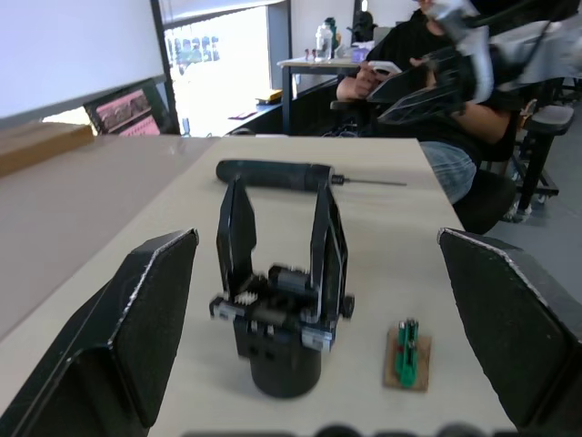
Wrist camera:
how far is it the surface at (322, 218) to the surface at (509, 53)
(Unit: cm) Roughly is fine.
They're about 30 cm apart.

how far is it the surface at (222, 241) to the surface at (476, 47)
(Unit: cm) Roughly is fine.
They're about 31 cm apart.

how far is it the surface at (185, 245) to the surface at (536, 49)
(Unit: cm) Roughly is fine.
They're about 39 cm apart.

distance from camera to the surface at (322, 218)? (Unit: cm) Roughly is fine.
Its depth is about 17 cm.

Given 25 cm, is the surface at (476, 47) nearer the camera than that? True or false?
False.

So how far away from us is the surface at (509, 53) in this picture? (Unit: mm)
It's 337 mm away.

